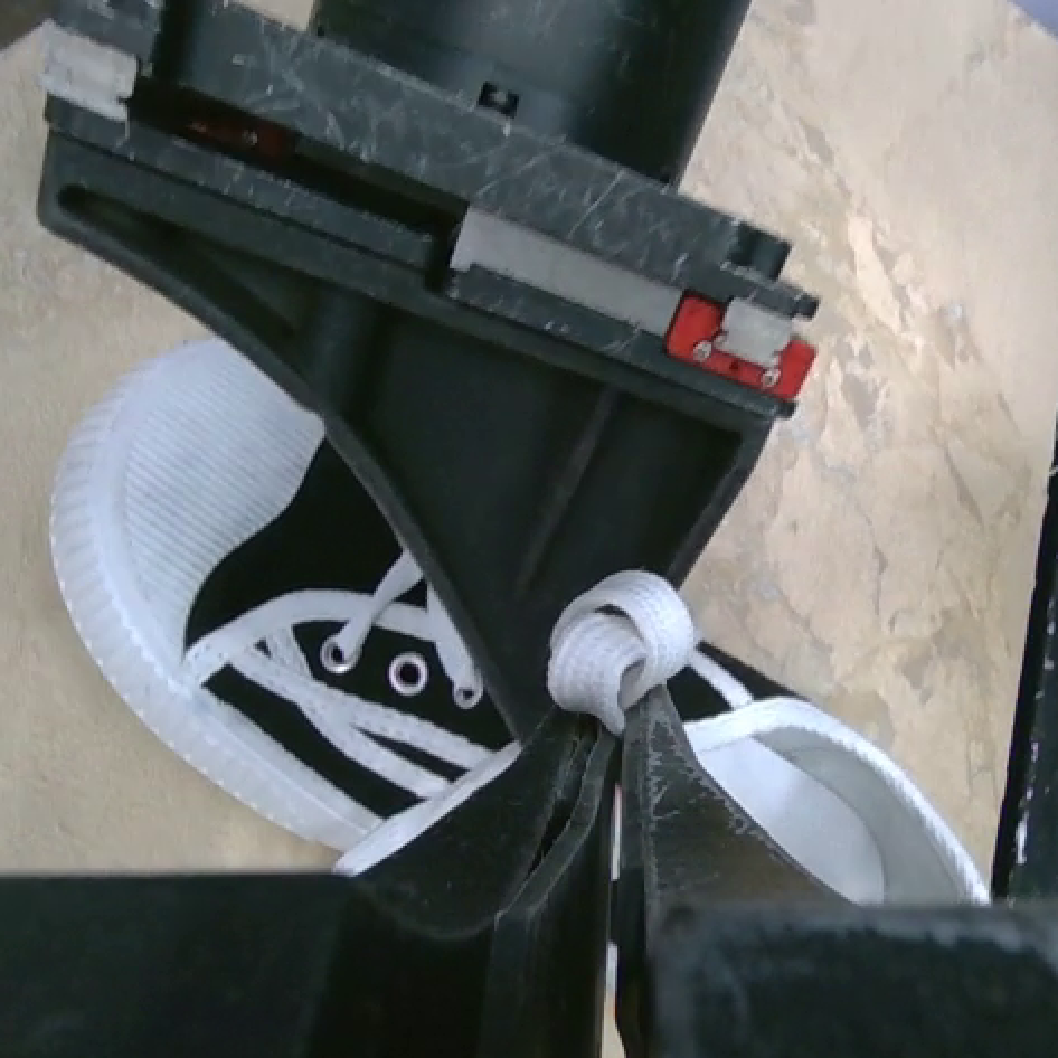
Camera depth of the knot relative to the shoe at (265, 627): closer.
Relative to the shoe, the knot is on the right in the image.
